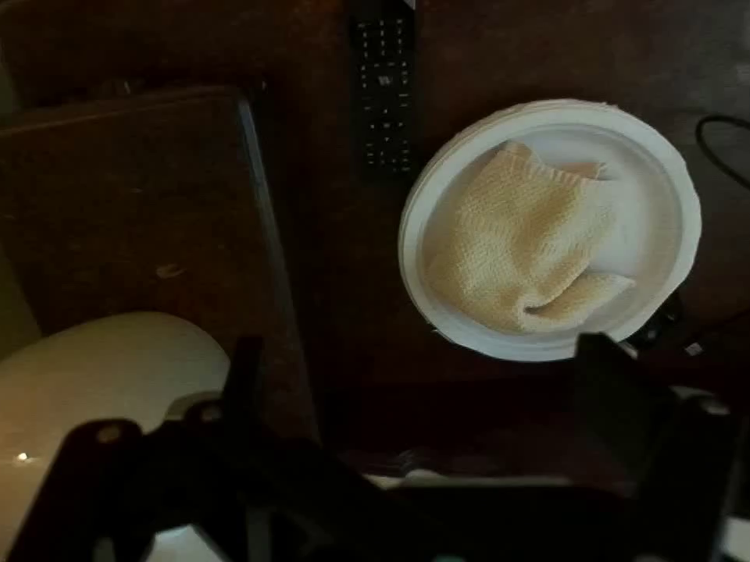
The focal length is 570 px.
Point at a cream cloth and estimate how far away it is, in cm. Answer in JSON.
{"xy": [535, 215], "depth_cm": 49.9}
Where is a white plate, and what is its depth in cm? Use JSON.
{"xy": [577, 131], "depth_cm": 48.2}
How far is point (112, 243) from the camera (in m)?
0.477
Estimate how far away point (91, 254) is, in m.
0.484
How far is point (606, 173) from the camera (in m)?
0.497
